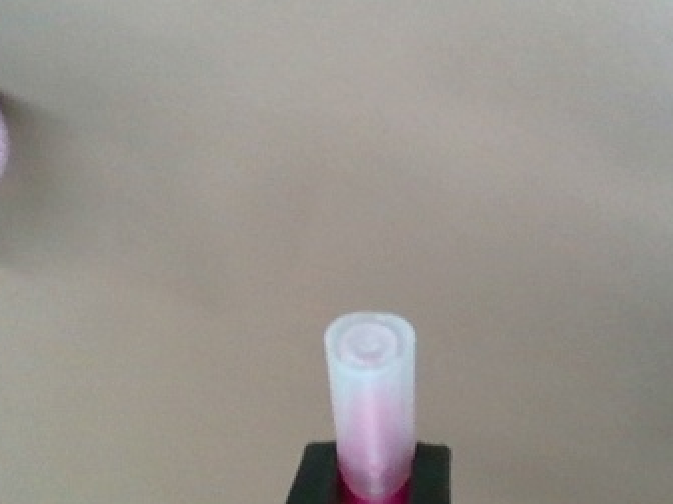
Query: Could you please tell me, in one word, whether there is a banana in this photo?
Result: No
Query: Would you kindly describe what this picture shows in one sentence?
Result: A translucent cylinder with a pink tint stands upright between two dark gripper jaws above a plain brownish-grey surface, with a bit of a pinkish object at the left edge.
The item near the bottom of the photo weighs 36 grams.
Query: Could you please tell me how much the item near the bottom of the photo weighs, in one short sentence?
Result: It weighs 36 grams.
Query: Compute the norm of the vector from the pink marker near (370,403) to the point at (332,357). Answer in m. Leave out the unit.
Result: 0.011
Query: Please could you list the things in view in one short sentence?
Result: There is a translucent pink-tinted cylinder, a pair of dark gripper jaws, part of a pinkish object and a plain brownish-grey surface.
